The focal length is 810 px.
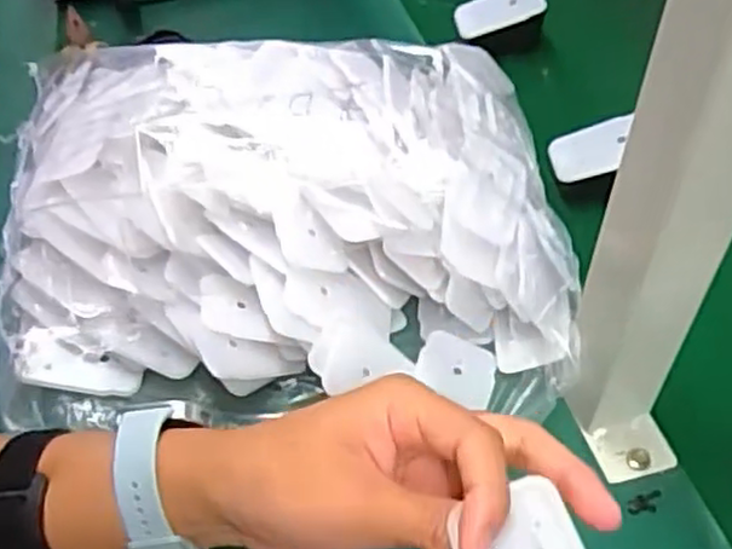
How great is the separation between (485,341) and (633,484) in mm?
114

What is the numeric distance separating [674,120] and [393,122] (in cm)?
17.6

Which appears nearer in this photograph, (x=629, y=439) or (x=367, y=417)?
(x=367, y=417)

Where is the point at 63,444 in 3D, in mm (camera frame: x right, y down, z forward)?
(-135, 76, 360)

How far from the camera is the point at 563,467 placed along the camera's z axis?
12.48 inches

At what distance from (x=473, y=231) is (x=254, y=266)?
12.1 cm

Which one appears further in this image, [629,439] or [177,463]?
[629,439]

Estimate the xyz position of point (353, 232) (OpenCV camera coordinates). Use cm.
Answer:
(-0.6, -2.2, 44.1)

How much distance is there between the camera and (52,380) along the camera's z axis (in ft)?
1.50

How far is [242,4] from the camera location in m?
0.74

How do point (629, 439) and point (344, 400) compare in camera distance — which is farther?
point (629, 439)

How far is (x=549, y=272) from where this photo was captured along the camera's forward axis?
16.92 inches

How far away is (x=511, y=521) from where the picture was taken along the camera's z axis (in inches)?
11.19

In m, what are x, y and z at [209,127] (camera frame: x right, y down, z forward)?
(-0.087, -0.081, 0.462)

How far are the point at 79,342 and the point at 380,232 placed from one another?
180 mm

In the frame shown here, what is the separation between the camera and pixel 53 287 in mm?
469

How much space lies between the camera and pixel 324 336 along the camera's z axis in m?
0.43

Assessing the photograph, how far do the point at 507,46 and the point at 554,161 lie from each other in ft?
0.56

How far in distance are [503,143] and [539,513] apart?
0.854 ft

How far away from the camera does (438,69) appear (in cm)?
51.5

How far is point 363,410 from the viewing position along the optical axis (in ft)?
1.04
